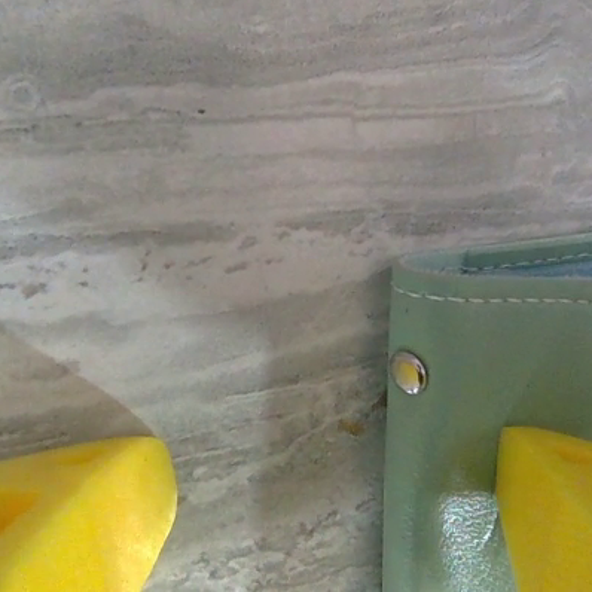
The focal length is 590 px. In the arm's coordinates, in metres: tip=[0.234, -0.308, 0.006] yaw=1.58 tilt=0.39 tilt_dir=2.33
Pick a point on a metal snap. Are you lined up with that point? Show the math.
Metal snap: pixel (409, 372)
Where the gripper would land: (315, 443)
Error right in the image ≈ 0.012 m
Error up in the image ≈ 0.016 m
Image right, in the arm's axes = (cos(yaw), sin(yaw)) = (cos(1.58), sin(1.58)) = (-0.009, 1.000)
Image up, in the arm's axes = (-sin(yaw), cos(yaw)) = (-1.000, -0.009)
Move = error right × image right + error up × image up = 0.012 × (-0.009, 1.000) + 0.016 × (-1.000, -0.009) = (-0.016, 0.012) m
Target = tip + move = (0.234, -0.308) + (-0.016, 0.012) = (0.218, -0.296) m
Length of the move = √((-0.016)² + 0.012²) = 0.02000 m
Lined up (within 0.02 m)? 0.02000 ≥ 0.02, so no
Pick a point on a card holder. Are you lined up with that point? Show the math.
Card holder: pixel (574, 369)
Where the gripper would land: (315, 443)
Error right in the image ≈ 0.037 m
Error up in the image ≈ 0.015 m
Image right, in the arm's axes = (cos(yaw), sin(yaw)) = (cos(1.58), sin(1.58)) = (-0.009, 1.000)
Image up, in the arm's axes = (-sin(yaw), cos(yaw)) = (-1.000, -0.009)
Move = error right × image right + error up × image up = 0.037 × (-0.009, 1.000) + 0.015 × (-1.000, -0.009) = (-0.015, 0.037) m
Target = tip + move = (0.234, -0.308) + (-0.015, 0.037) = (0.219, -0.271) m
Length of the move = √((-0.015)² + 0.037²) = 0.040 m
Lined up (within 0.02 m)? 0.040 ≥ 0.02, so no
